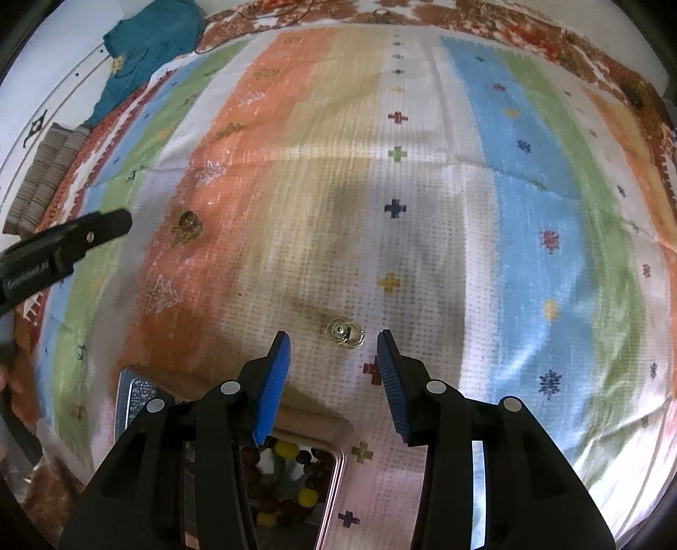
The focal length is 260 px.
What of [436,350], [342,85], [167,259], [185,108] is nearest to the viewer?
[436,350]

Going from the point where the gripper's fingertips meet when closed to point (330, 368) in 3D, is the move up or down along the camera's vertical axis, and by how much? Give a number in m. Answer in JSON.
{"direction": "down", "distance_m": 0.024}

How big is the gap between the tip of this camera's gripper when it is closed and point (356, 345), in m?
0.038

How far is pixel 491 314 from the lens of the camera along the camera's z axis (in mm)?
155

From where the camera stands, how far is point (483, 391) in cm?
14.0

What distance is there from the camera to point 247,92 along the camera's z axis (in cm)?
27.6

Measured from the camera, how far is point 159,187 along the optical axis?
9.42 inches

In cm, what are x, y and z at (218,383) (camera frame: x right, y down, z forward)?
(-9.0, 8.0, 16.9)

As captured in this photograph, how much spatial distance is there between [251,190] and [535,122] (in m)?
0.343

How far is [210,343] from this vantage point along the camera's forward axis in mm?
179

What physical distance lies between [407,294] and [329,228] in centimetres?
7.5

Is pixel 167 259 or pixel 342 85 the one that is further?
pixel 342 85

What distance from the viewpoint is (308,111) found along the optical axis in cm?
24.2

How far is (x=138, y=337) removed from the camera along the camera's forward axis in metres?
0.180

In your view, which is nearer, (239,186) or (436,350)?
(436,350)

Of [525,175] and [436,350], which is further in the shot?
[525,175]

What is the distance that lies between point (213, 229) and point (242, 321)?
3.56 inches

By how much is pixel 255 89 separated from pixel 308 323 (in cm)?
32.1

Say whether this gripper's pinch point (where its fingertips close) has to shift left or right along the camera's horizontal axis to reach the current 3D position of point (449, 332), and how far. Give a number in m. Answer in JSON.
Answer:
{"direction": "right", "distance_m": 0.071}

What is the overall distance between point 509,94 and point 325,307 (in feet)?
1.185

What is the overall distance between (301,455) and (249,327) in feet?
0.315

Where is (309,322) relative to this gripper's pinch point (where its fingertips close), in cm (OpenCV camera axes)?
(-2.0, -0.6, 4.6)

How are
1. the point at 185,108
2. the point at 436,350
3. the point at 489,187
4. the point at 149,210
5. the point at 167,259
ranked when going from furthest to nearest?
the point at 185,108, the point at 149,210, the point at 167,259, the point at 489,187, the point at 436,350

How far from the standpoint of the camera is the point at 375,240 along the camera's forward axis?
184 mm

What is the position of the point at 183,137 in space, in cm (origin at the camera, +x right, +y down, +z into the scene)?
(-20.6, -18.6, 26.5)

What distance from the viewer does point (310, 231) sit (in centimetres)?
19.5

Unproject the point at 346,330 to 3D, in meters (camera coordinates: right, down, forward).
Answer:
(0.005, 0.035, 0.169)
